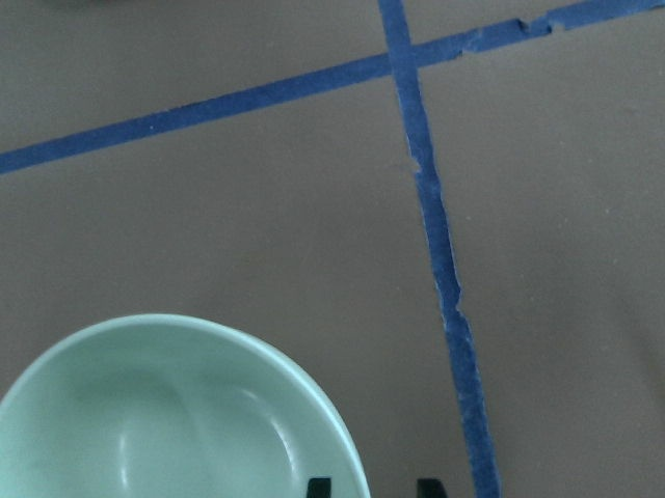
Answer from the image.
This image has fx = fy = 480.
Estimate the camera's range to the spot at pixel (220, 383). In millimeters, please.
190 millimeters
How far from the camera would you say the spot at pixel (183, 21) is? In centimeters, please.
21.6 centimeters
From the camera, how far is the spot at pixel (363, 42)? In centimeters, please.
20.0 centimeters
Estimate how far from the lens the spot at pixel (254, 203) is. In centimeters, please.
20.5 centimeters
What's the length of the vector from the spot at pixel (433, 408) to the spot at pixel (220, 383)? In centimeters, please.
8.4 centimeters
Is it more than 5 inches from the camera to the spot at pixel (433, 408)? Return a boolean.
True
